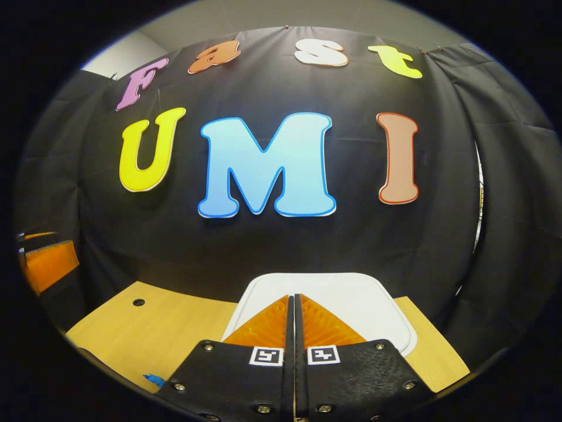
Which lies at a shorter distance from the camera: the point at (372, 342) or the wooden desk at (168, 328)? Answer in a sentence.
Of the two, the point at (372, 342) and the wooden desk at (168, 328), the one nearest the camera is the point at (372, 342).
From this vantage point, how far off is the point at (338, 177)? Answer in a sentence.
The point at (338, 177) lies at roughly 424 mm from the camera.
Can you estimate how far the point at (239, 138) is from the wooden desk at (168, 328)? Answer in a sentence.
The distance separating the wooden desk at (168, 328) and the point at (239, 138) is roughly 640 mm.
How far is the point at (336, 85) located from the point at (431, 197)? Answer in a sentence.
Measured in 3D, the distance from the point at (336, 85) to the point at (431, 197) is 467 mm.
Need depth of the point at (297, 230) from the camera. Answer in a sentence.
As far as I can tell, the point at (297, 230) is 450 mm from the camera.
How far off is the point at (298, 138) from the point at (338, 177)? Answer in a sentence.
The real-world distance between the point at (338, 177) and the point at (298, 138) is approximately 141 mm.
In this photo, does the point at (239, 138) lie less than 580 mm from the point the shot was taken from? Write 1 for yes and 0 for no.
1
